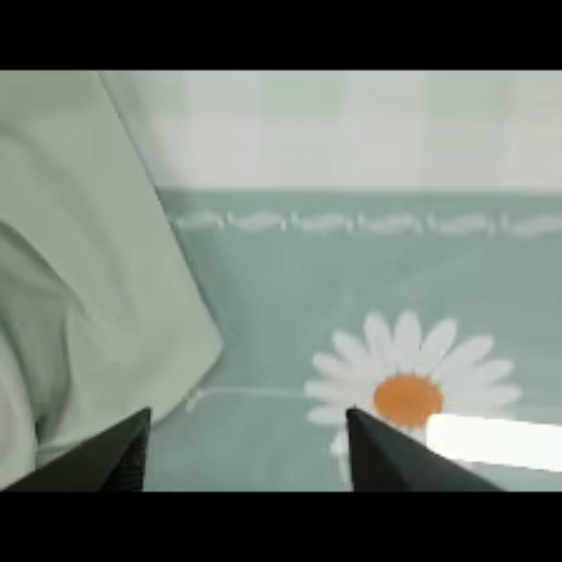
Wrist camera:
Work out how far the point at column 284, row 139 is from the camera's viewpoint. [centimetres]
Estimated at 29.6 cm.
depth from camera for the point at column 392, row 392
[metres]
Approximately 0.338 m.
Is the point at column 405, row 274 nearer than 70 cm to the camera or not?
Yes.
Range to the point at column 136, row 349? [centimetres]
About 36.3 cm.
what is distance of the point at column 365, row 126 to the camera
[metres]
It's about 0.287 m away.
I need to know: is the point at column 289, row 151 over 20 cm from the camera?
Yes.
